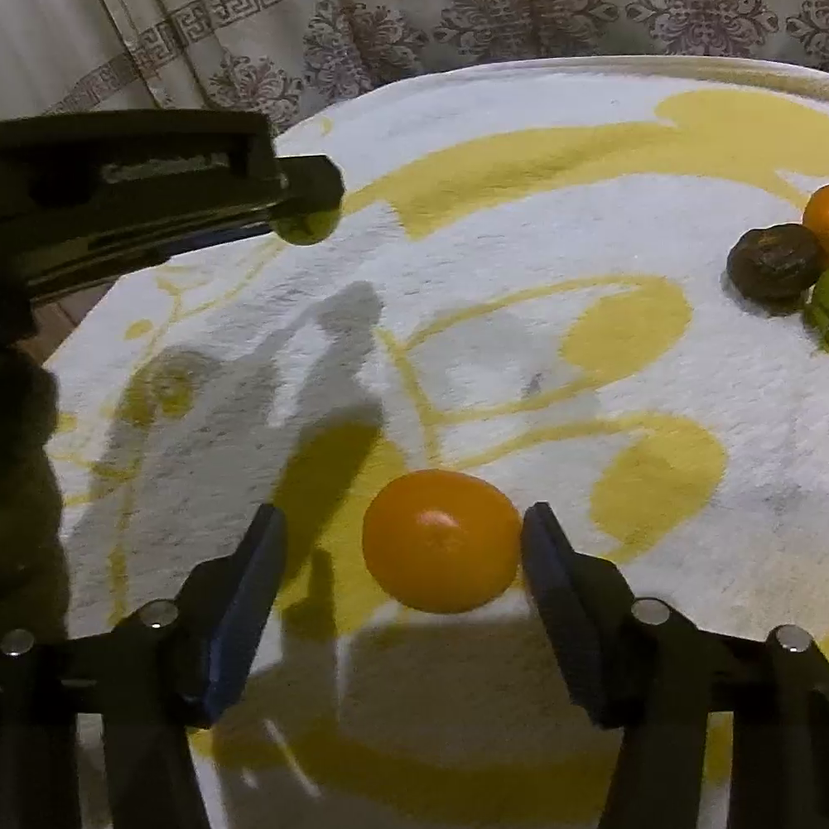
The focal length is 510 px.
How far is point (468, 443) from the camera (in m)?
0.163
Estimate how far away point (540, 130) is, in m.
0.272
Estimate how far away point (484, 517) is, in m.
0.119
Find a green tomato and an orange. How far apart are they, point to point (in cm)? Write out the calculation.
Green tomato: at (826, 309), depth ≈ 12.7 cm
Orange: at (440, 541), depth ≈ 11.6 cm
Difference in the image plane ≈ 14.9 cm
Depth difference = 12.7 − 11.6 = 1.1 cm
Total distance = √(difference in the image plane² + depth difference²) = √(14.9² + 1.1²) = 14.9 cm
